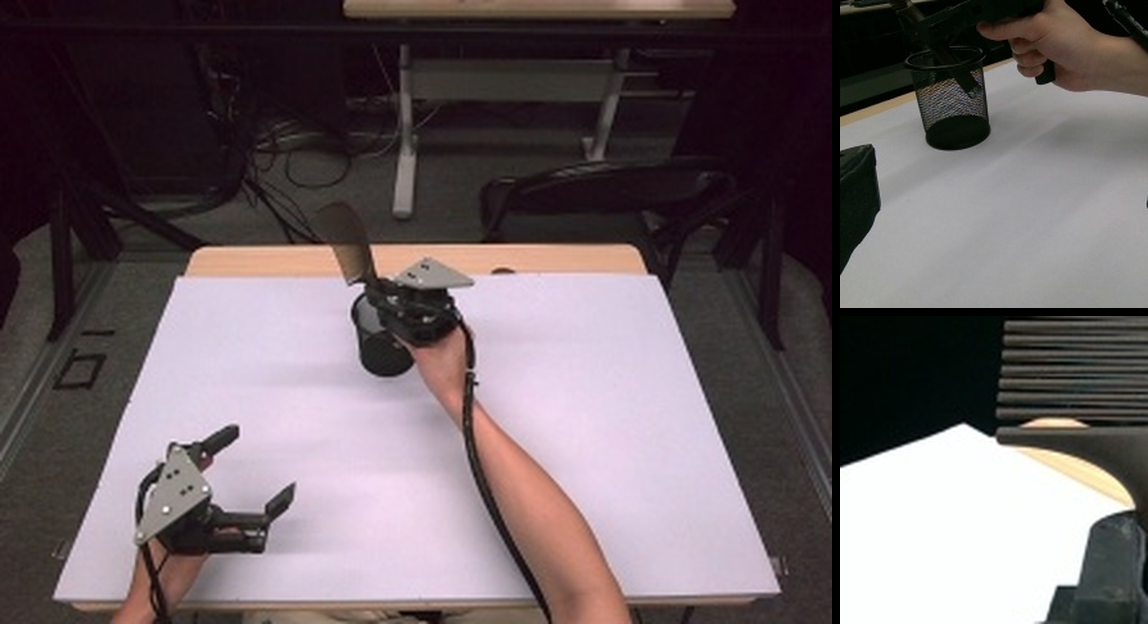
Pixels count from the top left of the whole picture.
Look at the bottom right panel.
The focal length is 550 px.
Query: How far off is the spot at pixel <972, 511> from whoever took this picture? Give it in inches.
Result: 14.2 in
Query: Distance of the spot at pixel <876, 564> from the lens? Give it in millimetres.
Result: 327 mm
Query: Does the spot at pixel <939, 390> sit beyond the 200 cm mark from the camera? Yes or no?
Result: no
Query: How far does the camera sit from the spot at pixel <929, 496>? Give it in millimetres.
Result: 385 mm
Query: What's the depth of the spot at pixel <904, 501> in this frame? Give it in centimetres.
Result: 38.2 cm
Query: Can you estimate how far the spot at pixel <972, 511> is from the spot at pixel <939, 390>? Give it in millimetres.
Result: 533 mm
